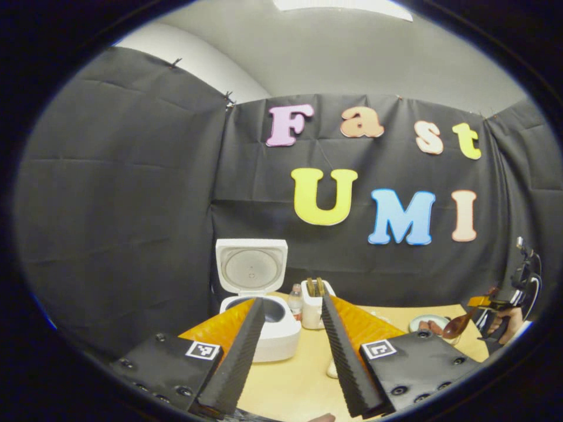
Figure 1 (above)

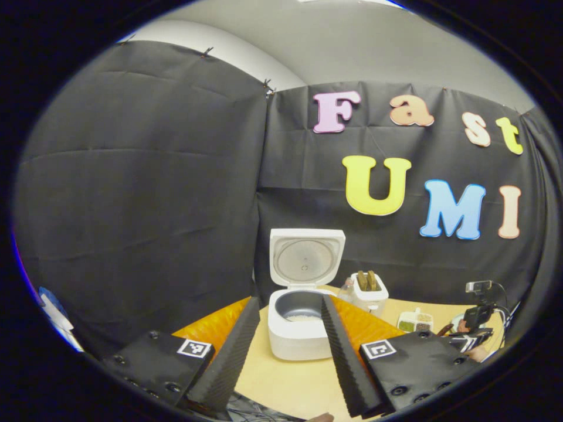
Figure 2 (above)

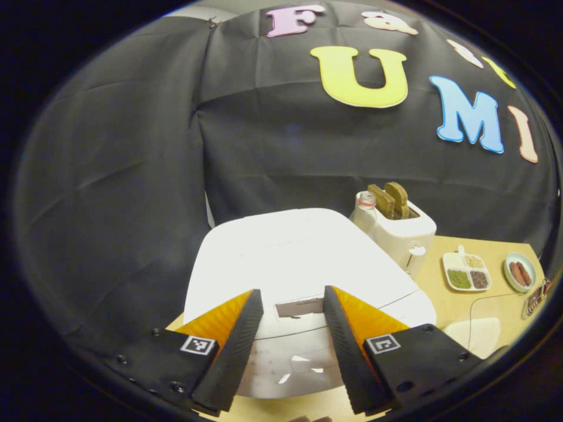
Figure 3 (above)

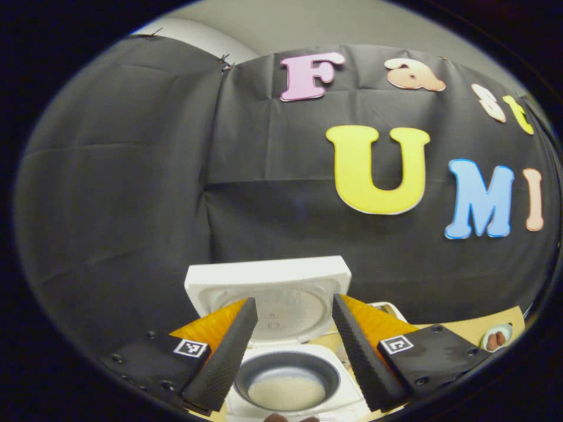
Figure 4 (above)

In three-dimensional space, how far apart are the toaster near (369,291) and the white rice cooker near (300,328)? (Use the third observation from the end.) 34 centimetres
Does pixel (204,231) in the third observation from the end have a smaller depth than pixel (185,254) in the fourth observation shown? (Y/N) N
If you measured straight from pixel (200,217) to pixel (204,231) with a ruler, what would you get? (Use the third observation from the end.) 9 centimetres
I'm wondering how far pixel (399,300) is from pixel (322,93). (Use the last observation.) 99 centimetres
